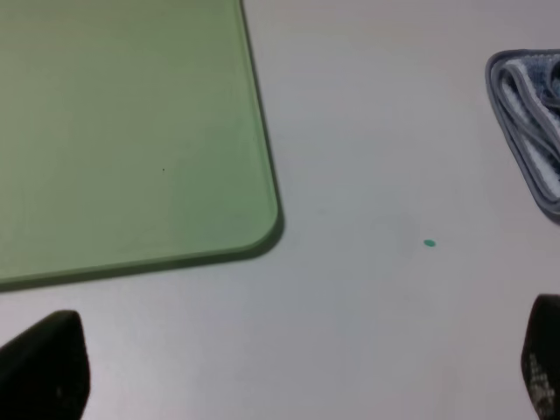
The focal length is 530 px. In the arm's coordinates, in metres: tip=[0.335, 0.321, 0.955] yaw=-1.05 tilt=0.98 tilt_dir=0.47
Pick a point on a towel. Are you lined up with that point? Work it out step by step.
Towel: pixel (534, 115)
Where the gripper would land if lowered vertically: below the image
Offset right in the image ≈ 0.207 m
Offset up in the image ≈ 0.249 m
Image right, in the arm's axes = (cos(yaw), sin(yaw)) = (cos(-1.05), sin(-1.05)) = (0.498, -0.867)
Image up, in the arm's axes = (-sin(yaw), cos(yaw)) = (0.867, 0.498)
Move = offset right × image right + offset up × image up = 0.207 × (0.498, -0.867) + 0.249 × (0.867, 0.498) = (0.319, -0.055) m
Target = tip + move = (0.335, 0.321) + (0.319, -0.055) = (0.654, 0.266) m
Distance to move = √(0.319² + (-0.055)²) = 0.324 m
Lined up (within 0.02 m)? 0.324 ≥ 0.02, so no
